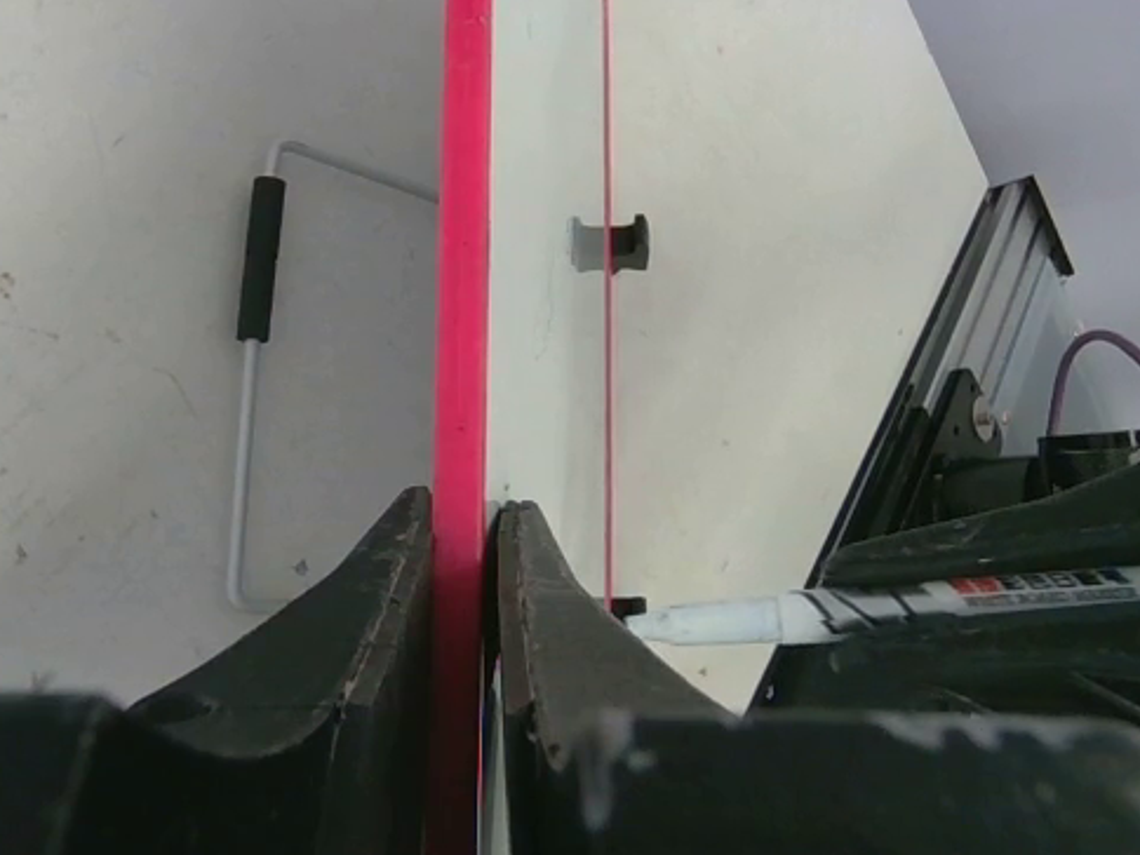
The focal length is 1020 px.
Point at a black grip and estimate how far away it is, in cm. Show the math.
Location: (271, 191)
Edges: (252, 338), (270, 177)
Span in the image = sqrt((270 - 252)^2 + (338 - 177)^2) = 162 px
Actual span ≈ 5.4 cm
Distance from the camera = focal length * actual span / span in the image = 1020 * 5.4 / 162 = 34.0 cm
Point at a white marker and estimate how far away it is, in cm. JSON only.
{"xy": [819, 614], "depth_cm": 19.1}
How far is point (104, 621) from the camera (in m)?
0.287
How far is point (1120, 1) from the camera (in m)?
0.652
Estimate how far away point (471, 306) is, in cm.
12.7
